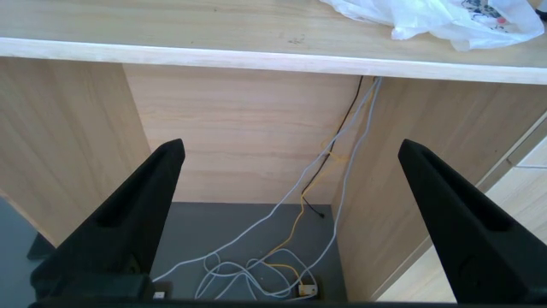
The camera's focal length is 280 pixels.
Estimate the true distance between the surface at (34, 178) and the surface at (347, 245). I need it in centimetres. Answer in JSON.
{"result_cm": 93}
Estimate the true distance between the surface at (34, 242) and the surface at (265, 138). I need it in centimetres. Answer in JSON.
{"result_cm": 96}
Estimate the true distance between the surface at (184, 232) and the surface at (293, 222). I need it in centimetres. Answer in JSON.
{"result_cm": 45}
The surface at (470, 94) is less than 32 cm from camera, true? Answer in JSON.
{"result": false}
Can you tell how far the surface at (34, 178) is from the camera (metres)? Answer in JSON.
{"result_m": 0.53}
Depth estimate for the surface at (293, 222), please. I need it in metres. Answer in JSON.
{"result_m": 1.23}
